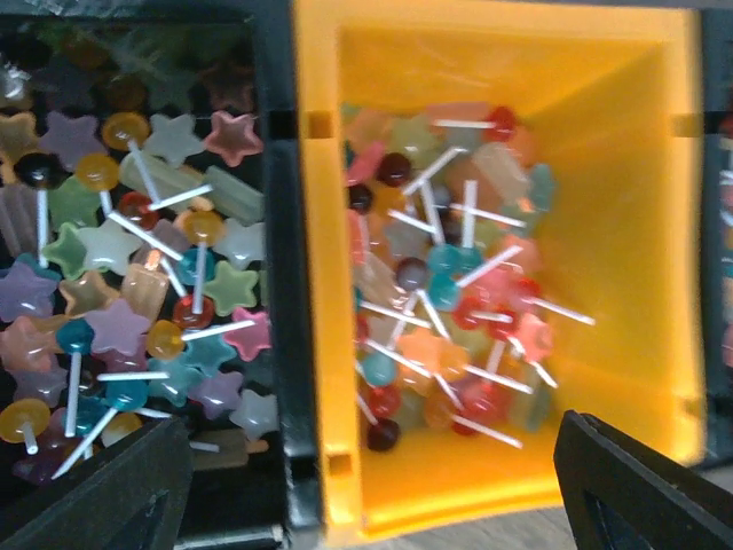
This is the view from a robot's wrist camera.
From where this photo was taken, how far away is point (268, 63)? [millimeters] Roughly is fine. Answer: 111 millimeters
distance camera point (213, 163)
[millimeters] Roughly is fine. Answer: 178 millimeters
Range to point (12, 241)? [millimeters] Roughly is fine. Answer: 164 millimeters
